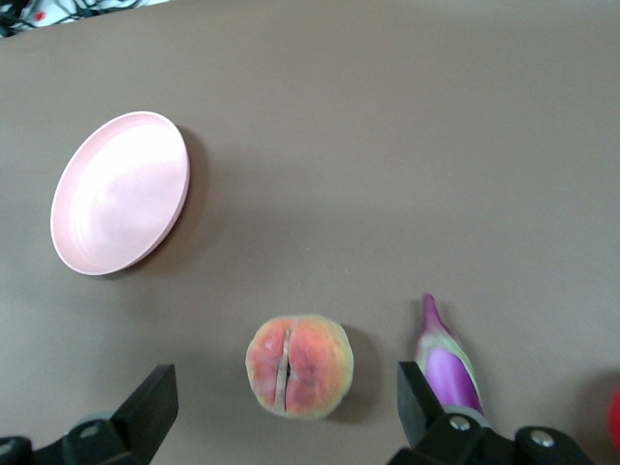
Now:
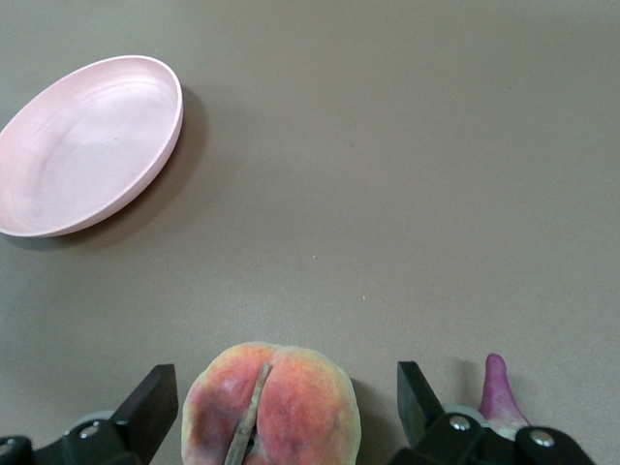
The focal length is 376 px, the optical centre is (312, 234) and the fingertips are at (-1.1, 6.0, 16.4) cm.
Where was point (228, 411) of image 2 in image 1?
[272, 359]
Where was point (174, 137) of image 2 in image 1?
[187, 177]
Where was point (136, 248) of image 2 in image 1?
[182, 265]
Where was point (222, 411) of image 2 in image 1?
[268, 360]
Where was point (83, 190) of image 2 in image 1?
[131, 228]
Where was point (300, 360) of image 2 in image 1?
[307, 323]
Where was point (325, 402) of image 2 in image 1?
[324, 344]
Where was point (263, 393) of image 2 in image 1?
[289, 346]
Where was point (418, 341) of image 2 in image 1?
[383, 292]
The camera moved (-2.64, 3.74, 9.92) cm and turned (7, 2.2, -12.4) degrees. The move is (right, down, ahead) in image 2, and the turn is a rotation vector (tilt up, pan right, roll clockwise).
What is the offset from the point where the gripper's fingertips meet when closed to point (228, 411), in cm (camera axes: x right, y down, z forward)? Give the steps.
Same point in image 1: (272, 359)
Lens distortion: small, but the parallax is too slight for a reliable depth
Depth by eye: about 15.6 cm
Right of the camera = (x - centre x) * depth / focal length = (228 - 312) * 15.6 / 376 = -3.5 cm
Down from the camera = (y - centre y) * depth / focal length = (411 - 234) * 15.6 / 376 = 7.3 cm
Offset = (right, down, depth) - fingertips = (-3.5, 7.3, 15.6) - (-1.1, 6.0, 16.4) = (-2.4, 1.3, -0.8) cm
Would the fingertips close on that exact spot? maybe
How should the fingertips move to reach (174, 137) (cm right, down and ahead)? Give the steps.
Same point in image 1: (187, 177)
Lens distortion: small
With the camera's turn undone = (187, 177) rotated by (-7, -2.2, 12.4) degrees = (183, 196)
Shift in y = 196 - 137 = 59 px
Pixels from centre = 196 - 234 = -38 px
Depth = (focal length * move down - pixels from centre * move ahead) / shift = (376 * 3.74 - (-38) * 9.92) / 59 = (1406.24 - (-376.96)) / 59 = 1783.2 / 59 = 30.2 cm
Right of the camera = (x - centre x) * depth / focal length = (174 - 312) * 30.2 / 376 = -11.1 cm
Down from the camera = (y - centre y) * depth / focal length = (137 - 234) * 30.2 / 376 = -7.8 cm
Offset = (right, down, depth) - fingertips = (-11.1, -7.8, 30.2) - (-1.1, 6.0, 16.4) = (-10.0, -13.8, 13.8) cm
Would the fingertips close on that exact spot? no
